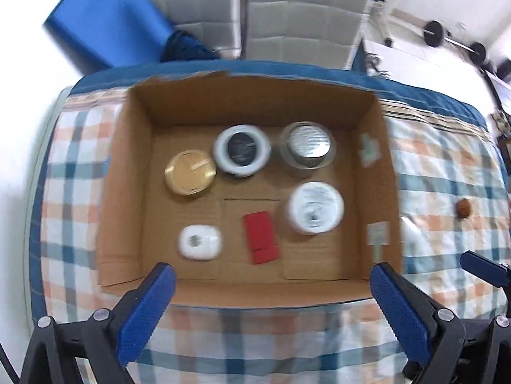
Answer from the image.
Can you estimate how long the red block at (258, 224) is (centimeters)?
6.7 centimeters
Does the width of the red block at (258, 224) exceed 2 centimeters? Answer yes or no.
yes
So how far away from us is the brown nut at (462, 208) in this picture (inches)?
14.0 inches
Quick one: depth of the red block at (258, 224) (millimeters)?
321 millimeters
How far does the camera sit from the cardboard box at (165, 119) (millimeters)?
326 millimeters
